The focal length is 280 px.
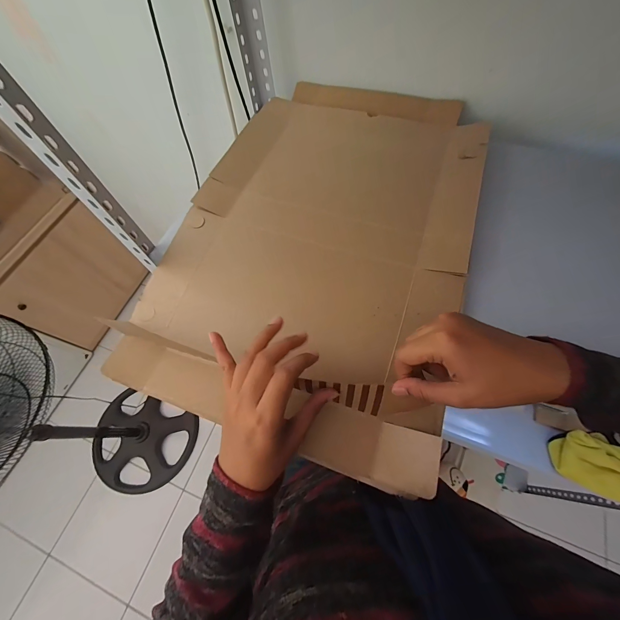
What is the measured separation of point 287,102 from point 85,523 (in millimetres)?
1758

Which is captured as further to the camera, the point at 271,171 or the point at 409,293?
the point at 271,171

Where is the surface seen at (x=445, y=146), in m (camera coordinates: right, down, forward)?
(0.211, -0.255, 0.443)

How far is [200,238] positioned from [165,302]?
0.330ft

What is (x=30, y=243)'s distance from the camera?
1110 mm

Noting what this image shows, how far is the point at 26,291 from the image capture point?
3.705 ft

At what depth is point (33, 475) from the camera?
1426 mm

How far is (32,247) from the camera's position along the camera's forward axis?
1118 millimetres

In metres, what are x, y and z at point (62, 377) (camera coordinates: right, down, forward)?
(-1.126, 0.309, 1.295)

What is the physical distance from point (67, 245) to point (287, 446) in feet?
4.881

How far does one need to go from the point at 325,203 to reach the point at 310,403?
0.953 feet

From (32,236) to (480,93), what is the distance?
1514mm

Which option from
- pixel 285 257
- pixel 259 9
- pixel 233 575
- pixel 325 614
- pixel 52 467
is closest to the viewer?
pixel 325 614

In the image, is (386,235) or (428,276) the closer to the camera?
(428,276)

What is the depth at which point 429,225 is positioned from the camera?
14.85 inches

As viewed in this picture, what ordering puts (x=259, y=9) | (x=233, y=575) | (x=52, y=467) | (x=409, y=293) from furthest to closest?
(x=52, y=467), (x=259, y=9), (x=409, y=293), (x=233, y=575)

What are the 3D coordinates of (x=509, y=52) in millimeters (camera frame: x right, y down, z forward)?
(307, -396, 438)

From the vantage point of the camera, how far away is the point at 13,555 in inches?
47.26

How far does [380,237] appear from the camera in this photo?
38.2 cm

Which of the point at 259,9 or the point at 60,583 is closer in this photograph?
the point at 259,9

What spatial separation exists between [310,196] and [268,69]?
11.07 inches

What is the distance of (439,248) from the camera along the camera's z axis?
1.160ft

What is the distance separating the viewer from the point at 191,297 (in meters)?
0.361
